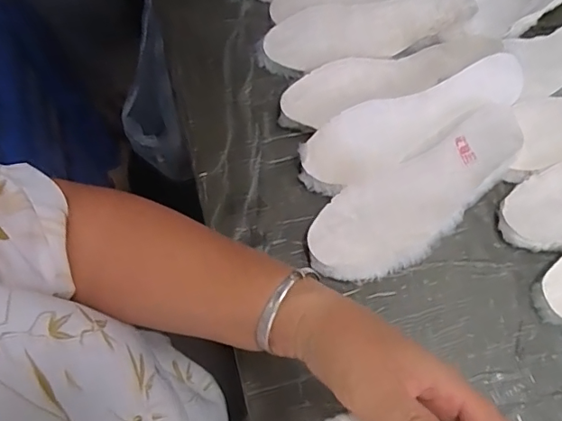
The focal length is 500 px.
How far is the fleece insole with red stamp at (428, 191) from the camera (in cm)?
51.7
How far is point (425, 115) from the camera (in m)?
0.530
